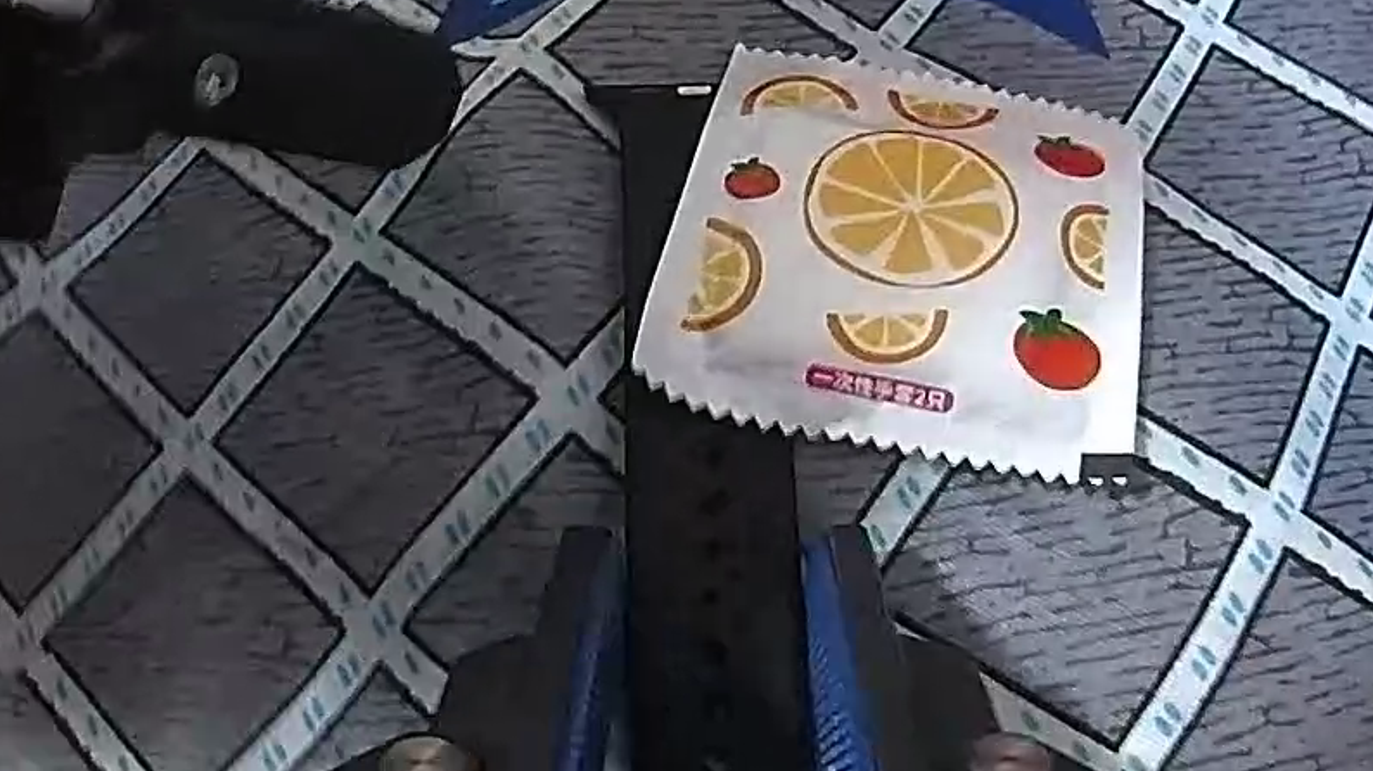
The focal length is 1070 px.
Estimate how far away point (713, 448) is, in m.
0.129
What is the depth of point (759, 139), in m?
0.155
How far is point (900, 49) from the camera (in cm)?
16.6
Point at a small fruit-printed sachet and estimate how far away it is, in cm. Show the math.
Location: (896, 256)
Opposite edges: (674, 218), (1140, 304)
Size in pixels = √((1140 − 674)² + (304 − 218)²) = 474 px
Real size ≈ 6.5 cm
Distance = focal length × real size ÷ size in pixels = 1070 × 6.5 ÷ 474 = 14.7 cm
